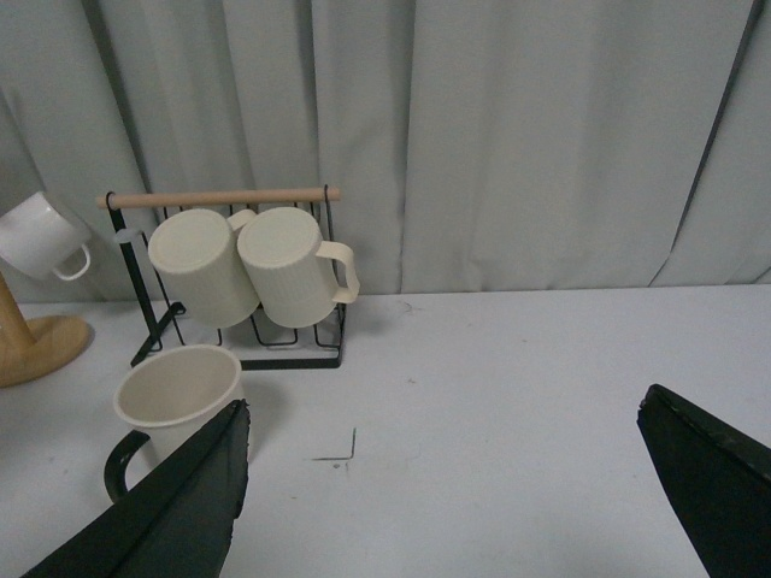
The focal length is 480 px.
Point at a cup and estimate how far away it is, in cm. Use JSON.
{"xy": [176, 391], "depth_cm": 41.7}
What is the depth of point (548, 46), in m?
0.456
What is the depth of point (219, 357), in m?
0.401
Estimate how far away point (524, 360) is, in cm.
52.1
